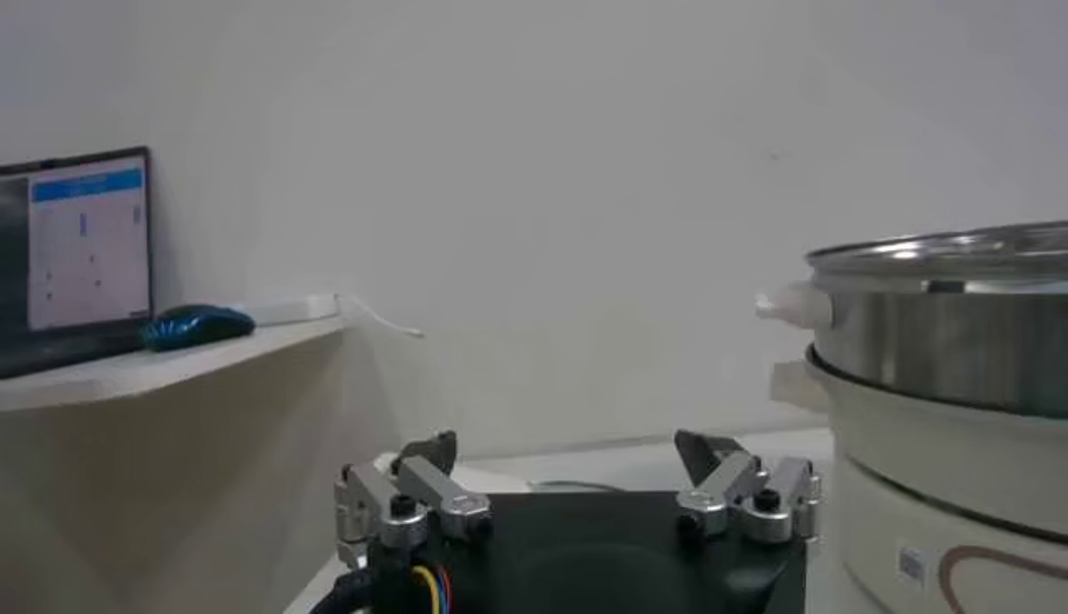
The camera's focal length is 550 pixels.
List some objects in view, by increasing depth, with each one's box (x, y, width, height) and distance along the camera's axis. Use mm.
- white electric steamer pot: [758, 222, 310, 392], 264 mm
- blue computer mouse: [140, 304, 115, 48], 502 mm
- white power strip: [234, 294, 106, 33], 658 mm
- laptop: [0, 147, 154, 232], 736 mm

